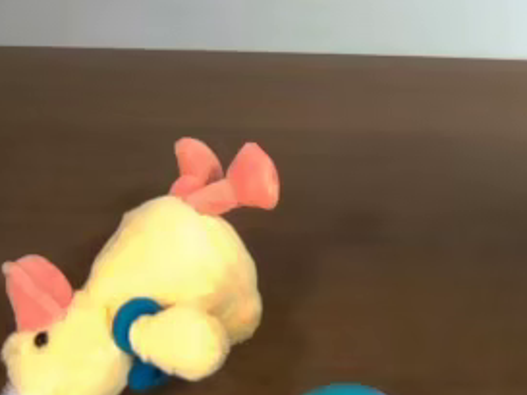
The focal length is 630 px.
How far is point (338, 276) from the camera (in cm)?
34.2
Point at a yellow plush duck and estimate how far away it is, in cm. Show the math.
Location: (165, 307)
Opposite edges: (6, 391), (277, 199)
Size in pixels = √((277 - 6)² + (391 - 199)²) = 332 px
True size ≈ 13.3 cm
Depth = focal length · true size / size in pixels = 630 · 13.3 / 332 = 25.2 cm
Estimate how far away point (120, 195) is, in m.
0.401
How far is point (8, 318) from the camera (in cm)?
31.0
